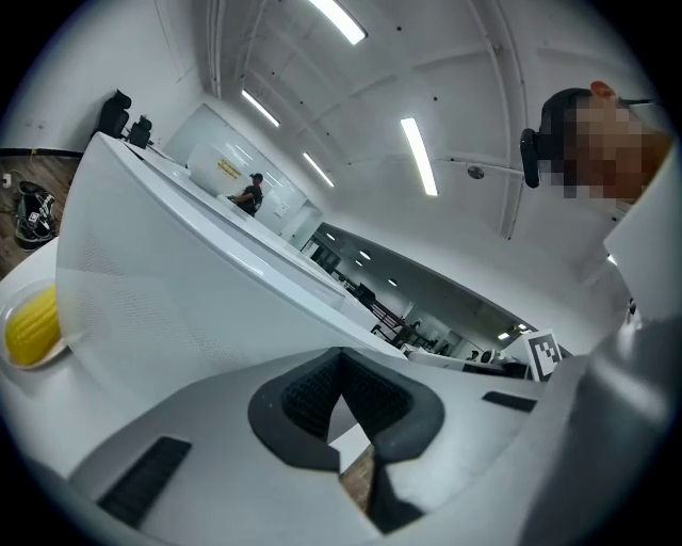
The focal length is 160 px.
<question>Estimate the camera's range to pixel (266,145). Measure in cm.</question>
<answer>383.2 cm</answer>
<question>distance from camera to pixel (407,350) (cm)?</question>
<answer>241.7 cm</answer>
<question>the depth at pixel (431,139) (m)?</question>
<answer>2.046 m</answer>
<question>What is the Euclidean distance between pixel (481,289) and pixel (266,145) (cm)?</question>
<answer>633.3 cm</answer>
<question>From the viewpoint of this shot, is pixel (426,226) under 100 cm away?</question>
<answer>No</answer>
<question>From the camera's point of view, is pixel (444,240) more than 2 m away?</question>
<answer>Yes</answer>
